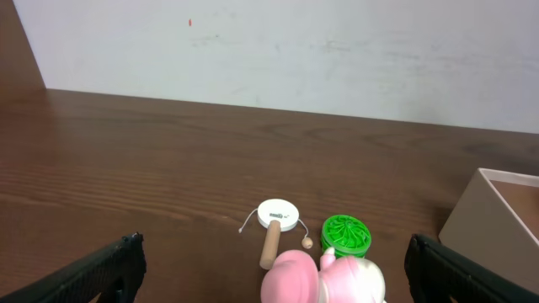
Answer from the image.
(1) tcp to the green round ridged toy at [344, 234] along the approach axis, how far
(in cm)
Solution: About 15.1 centimeters.
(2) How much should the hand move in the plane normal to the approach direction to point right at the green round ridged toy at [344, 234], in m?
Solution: 0.078 meters to the right, 0.134 meters down.
